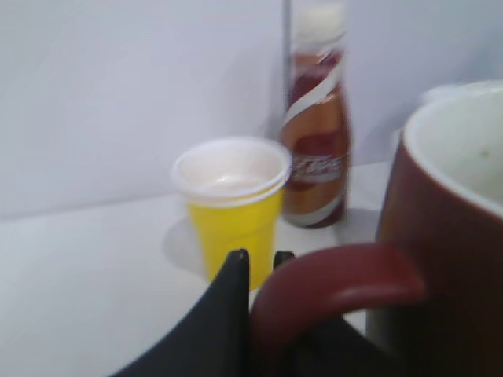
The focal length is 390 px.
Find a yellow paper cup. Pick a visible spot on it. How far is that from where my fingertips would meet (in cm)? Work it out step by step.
Where the fingertips would meet: at (260, 289), depth ≈ 12.0 cm
Yellow paper cup: at (229, 178), depth ≈ 26.7 cm
Forward = object depth − fingertip depth = 26.7 − 12.0 = 14.7 cm
Right of the fingertips ≈ -1.8 cm
Down from the fingertips ≈ -3.3 cm
Straight-line distance = √(forward² + right² + down²) = √(14.7² + (-1.8)² + (-3.3)²) = 15.2 cm
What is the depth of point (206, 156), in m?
0.258
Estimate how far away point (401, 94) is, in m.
0.368
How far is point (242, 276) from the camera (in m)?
0.098
